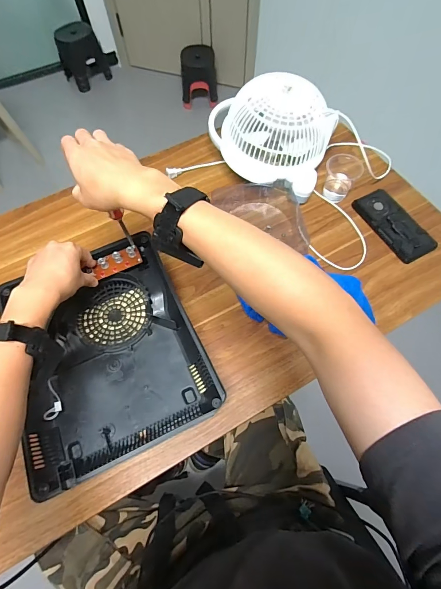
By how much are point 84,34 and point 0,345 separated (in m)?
2.447

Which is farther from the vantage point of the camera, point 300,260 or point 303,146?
point 303,146

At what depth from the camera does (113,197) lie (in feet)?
1.134

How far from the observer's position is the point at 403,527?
0.692 ft

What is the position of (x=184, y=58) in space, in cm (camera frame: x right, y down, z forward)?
(-21.5, -140.4, 191.9)

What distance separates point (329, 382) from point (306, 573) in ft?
0.531

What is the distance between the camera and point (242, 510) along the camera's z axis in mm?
576

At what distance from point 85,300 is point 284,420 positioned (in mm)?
465

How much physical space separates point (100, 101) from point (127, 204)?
91.72 inches

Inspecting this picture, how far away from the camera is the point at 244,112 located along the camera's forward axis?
0.629m

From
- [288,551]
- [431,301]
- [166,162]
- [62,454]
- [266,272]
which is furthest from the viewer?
[166,162]

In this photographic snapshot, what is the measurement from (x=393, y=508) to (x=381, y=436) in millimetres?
46

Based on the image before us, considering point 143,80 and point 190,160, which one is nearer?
point 190,160

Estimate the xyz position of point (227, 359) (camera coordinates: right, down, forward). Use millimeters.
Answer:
(12, 107, 534)

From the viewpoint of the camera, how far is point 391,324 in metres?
0.562

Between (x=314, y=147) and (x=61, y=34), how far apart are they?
2207 mm

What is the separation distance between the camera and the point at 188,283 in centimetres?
60.1

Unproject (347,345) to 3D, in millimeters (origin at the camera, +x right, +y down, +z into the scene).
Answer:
(106, 43, 268)

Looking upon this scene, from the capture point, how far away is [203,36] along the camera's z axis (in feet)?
6.505

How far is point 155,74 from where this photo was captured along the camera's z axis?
2.183 meters

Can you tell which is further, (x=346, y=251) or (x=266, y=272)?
(x=346, y=251)

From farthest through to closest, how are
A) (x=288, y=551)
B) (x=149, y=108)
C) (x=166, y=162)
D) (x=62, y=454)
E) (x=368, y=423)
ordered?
(x=149, y=108), (x=166, y=162), (x=62, y=454), (x=288, y=551), (x=368, y=423)

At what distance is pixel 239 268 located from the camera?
1.008ft
